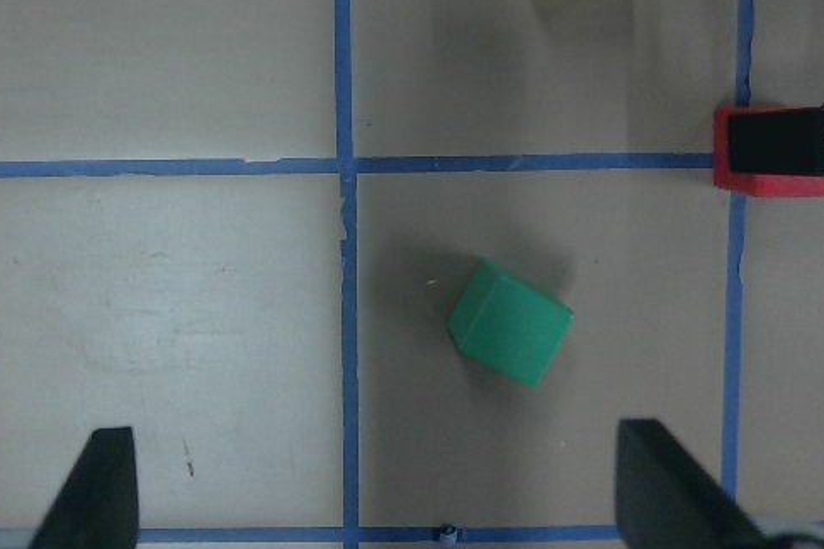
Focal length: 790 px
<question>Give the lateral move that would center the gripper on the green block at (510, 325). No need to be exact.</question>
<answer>10 cm to the right</answer>
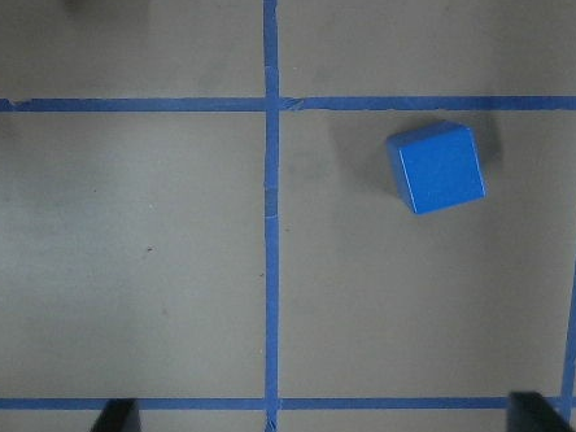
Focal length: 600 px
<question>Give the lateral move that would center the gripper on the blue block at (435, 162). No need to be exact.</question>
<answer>9 cm to the right</answer>
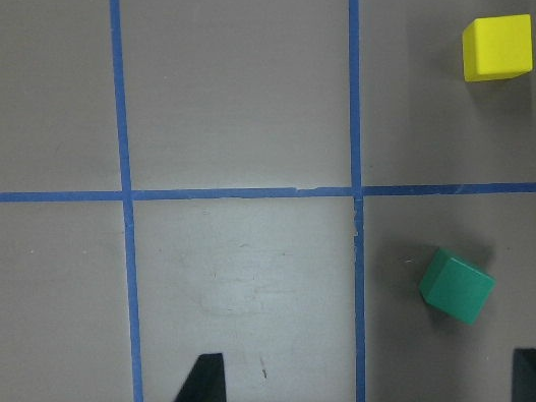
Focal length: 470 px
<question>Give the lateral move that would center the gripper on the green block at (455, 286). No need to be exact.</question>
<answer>10 cm to the right</answer>
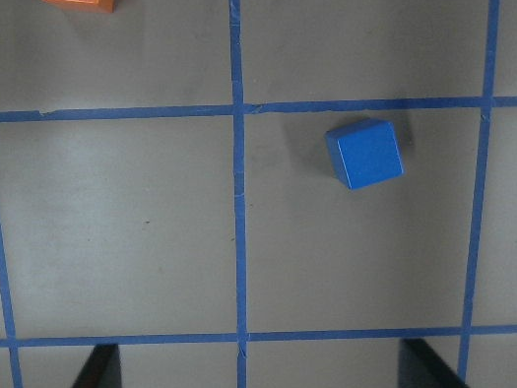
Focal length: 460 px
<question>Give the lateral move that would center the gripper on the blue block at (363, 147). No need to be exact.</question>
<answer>11 cm to the right</answer>
